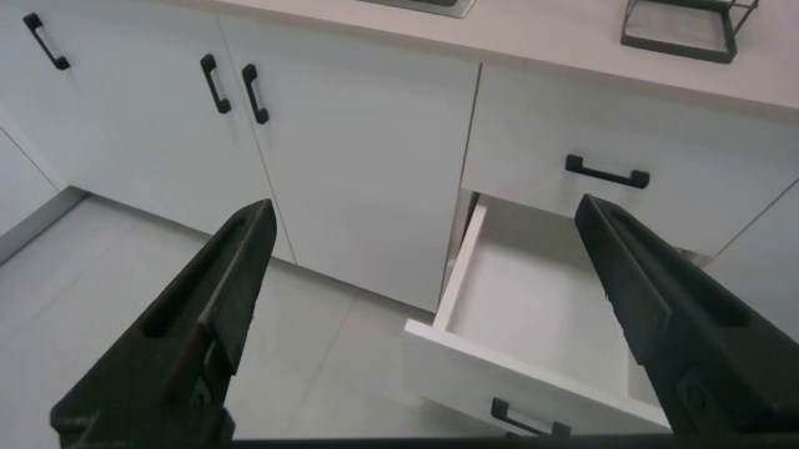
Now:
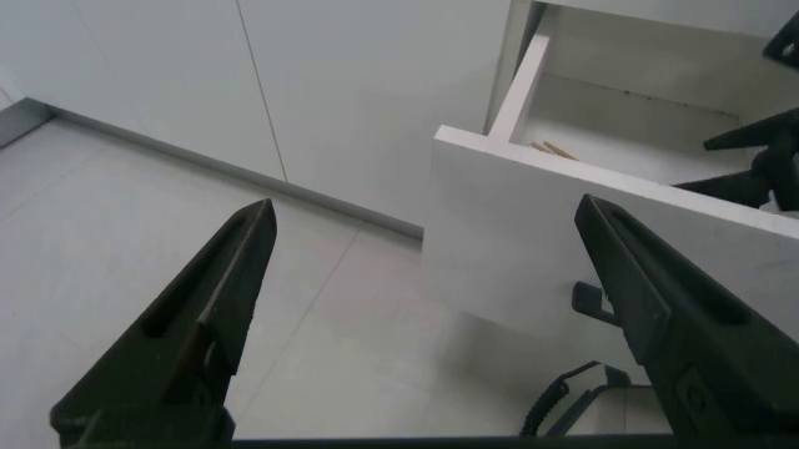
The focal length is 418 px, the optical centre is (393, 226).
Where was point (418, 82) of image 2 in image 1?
[398, 220]
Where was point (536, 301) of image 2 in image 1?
[473, 403]
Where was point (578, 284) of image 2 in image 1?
[495, 399]
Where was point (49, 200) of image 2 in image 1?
[95, 275]
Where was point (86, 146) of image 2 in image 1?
[120, 223]
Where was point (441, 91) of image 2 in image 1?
[415, 226]
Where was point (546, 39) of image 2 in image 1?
[484, 209]
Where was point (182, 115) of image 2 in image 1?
[210, 213]
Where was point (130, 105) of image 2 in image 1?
[164, 201]
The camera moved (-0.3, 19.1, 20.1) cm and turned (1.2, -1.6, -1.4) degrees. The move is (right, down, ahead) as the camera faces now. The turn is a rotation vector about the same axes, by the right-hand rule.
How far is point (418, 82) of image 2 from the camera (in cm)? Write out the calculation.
In image 1: (398, 220)
Lens distortion: small
With the camera's turn undone = (398, 220) rotated by (-1.2, 1.6, 1.4) degrees = (410, 229)
Parallax in y = 229 - 82 = 147 px
Pixels from centre = 229 - 226 = 3 px
Depth = (focal length × move down - pixels from centre × move ahead) / parallax = (418 × 19.1 - 3 × 20.1) / 147 = (7983.8 - 60.3) / 147 = 7923.5 / 147 = 53.9 cm
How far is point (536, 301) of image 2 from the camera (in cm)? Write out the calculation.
In image 1: (473, 403)
Lens distortion: small
With the camera's turn undone = (473, 403) rotated by (-1.2, 1.6, 1.4) degrees = (481, 417)
Parallax in y = 417 - 301 = 116 px
Pixels from centre = 417 - 226 = 191 px
Depth = (focal length × move down - pixels from centre × move ahead) / parallax = (418 × 19.1 - 191 × 20.1) / 116 = (7983.8 - 3839.1) / 116 = 4144.7 / 116 = 35.7 cm
